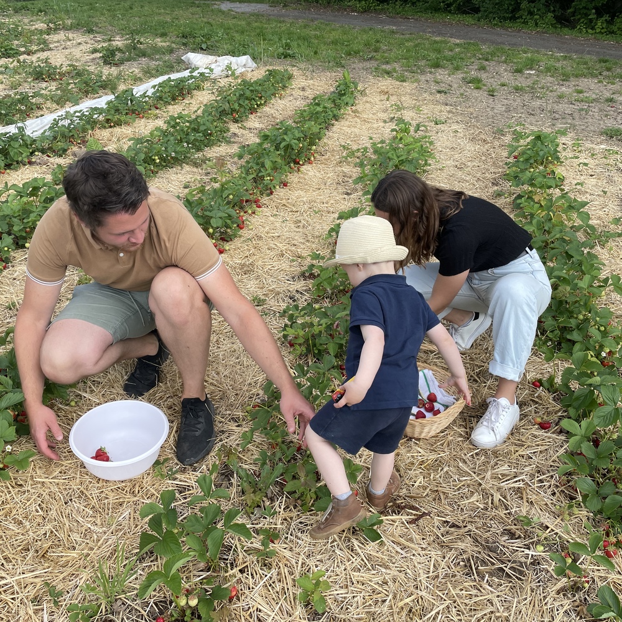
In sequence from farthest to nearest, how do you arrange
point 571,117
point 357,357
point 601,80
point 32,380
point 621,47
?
point 621,47
point 601,80
point 571,117
point 32,380
point 357,357

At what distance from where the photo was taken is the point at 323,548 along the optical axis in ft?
7.31

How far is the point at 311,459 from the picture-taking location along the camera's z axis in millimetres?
2479

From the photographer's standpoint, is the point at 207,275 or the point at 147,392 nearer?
the point at 207,275

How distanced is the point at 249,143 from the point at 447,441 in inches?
195

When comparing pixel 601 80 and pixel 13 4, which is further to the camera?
pixel 13 4

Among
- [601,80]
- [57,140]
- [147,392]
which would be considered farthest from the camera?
[601,80]

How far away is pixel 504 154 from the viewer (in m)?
6.25

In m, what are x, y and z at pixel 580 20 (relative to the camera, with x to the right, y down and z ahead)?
(7.37, -7.97, 14.46)

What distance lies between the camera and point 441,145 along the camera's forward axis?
255 inches

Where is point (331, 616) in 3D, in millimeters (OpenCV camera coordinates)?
(80, 1171, 2025)

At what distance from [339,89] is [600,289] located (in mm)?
5965

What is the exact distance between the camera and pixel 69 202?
2.20m

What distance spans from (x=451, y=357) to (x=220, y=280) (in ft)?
3.65

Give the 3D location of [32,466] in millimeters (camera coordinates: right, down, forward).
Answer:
(-1346, 751, 2553)

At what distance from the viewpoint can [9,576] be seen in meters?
2.11

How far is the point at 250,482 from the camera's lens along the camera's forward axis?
7.86 feet

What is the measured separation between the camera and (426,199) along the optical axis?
243 centimetres

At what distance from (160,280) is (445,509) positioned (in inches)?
66.6

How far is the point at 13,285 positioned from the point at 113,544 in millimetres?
2511

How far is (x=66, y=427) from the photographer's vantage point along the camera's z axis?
9.19 ft

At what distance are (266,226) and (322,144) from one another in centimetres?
224

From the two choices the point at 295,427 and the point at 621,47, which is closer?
the point at 295,427
